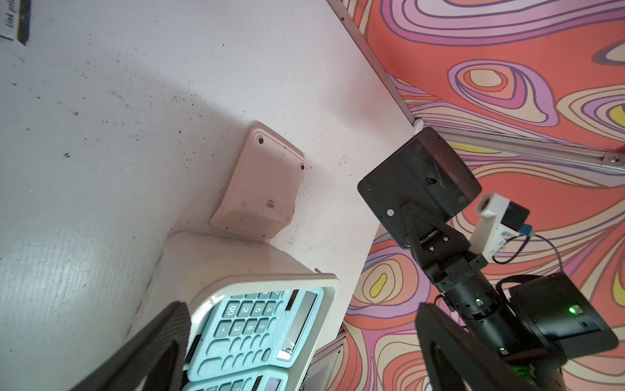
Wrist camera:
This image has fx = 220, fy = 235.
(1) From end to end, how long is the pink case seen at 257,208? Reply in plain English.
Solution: The longest visible dimension of the pink case seen at 257,208 is 0.149 m.
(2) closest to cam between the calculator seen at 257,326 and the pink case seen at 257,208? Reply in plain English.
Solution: In this photo, of the calculator seen at 257,326 and the pink case seen at 257,208, the one closer to the camera is the calculator.
